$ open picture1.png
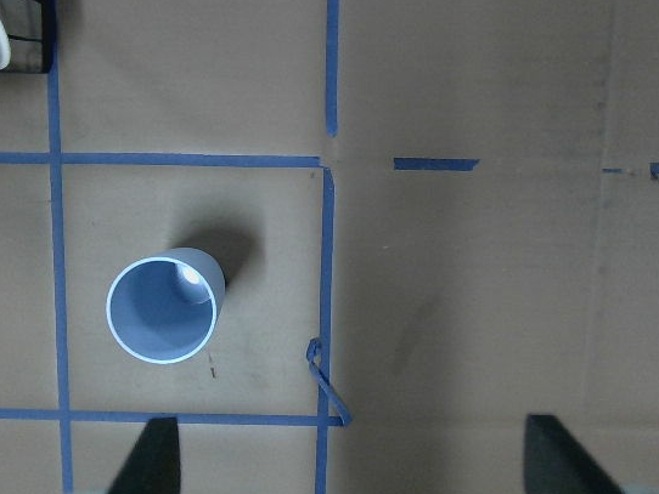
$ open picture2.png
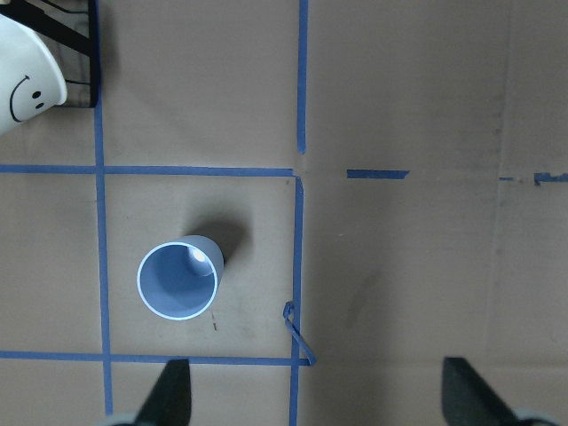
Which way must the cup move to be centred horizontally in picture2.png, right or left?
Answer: right
